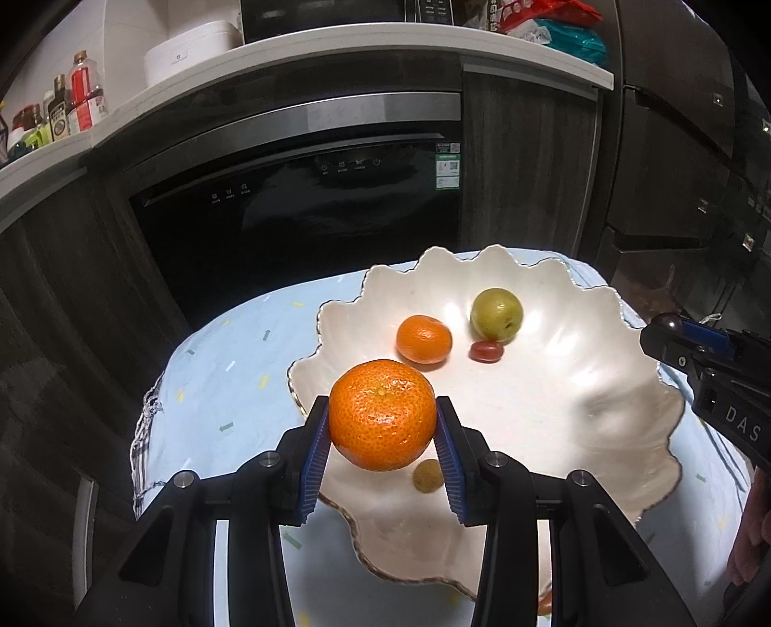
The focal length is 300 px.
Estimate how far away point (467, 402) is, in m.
0.223
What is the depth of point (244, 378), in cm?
26.3
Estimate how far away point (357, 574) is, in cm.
14.0
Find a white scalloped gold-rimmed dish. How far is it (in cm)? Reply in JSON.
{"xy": [574, 395], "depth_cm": 21.0}
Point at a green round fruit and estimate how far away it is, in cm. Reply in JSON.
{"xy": [496, 310], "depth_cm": 23.7}
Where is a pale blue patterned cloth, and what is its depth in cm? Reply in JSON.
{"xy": [223, 405], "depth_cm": 24.0}
